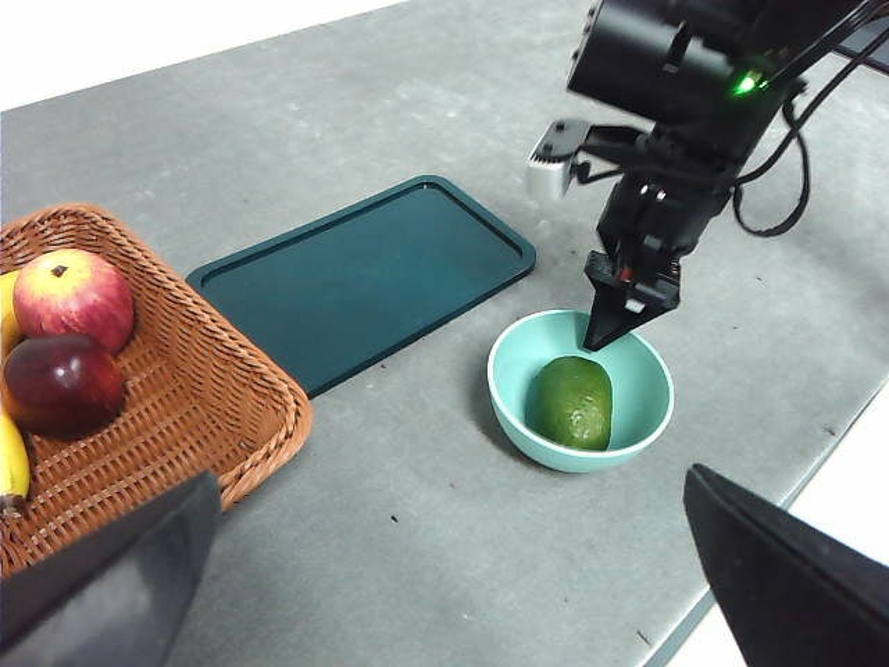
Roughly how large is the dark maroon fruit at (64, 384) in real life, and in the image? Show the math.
Real span ~ 6.5 cm
Edge pixels: (58, 335), (71, 438)
Apparent span = sqrt((71 - 58)**2 + (438 - 335)**2) = 104 px
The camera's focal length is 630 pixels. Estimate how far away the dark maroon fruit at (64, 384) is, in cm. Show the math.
Depth = focal length * real span / apparent span = 630 * 6.5 / 104 = 39.4 cm
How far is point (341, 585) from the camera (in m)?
0.37
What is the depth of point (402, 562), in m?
0.38
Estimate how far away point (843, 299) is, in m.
0.56
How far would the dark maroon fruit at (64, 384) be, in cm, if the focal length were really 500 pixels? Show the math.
Depth = focal length * real span / apparent span = 500 * 6.5 / 104 = 31.2 cm
